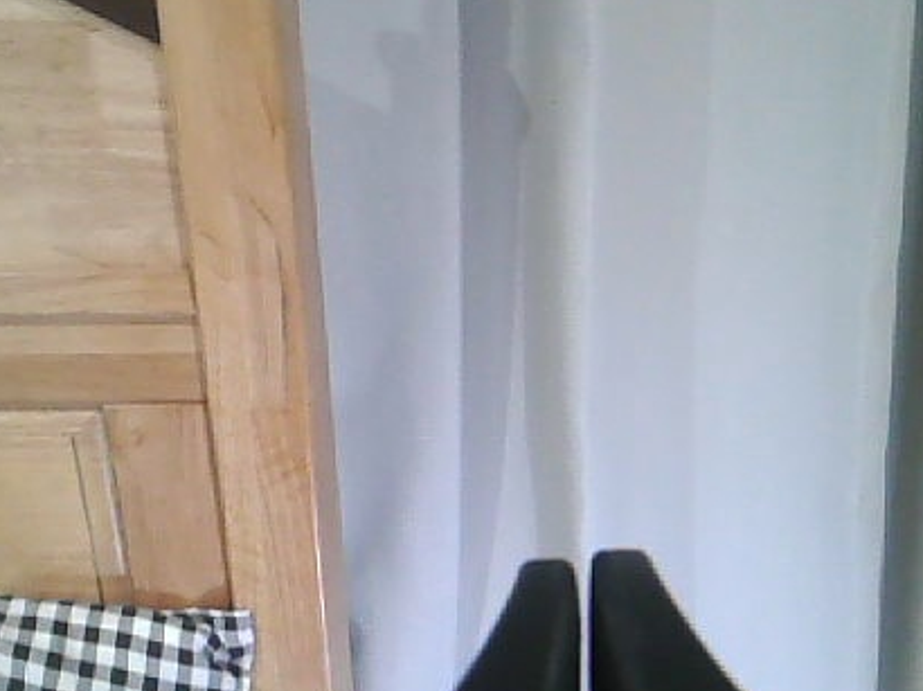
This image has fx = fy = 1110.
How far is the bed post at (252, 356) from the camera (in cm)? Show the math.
Real size ~ 7.3 cm
Opposite edges: (203, 362), (326, 348)
Apparent size = sqrt((326 - 203)**2 + (362 - 348)**2) = 124 px
Distance from the camera = focal length * real size / apparent size = 1110 * 7.3 / 124 = 65.3 cm
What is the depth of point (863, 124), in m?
0.74
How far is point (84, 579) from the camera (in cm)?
73.0
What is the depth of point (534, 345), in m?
0.77
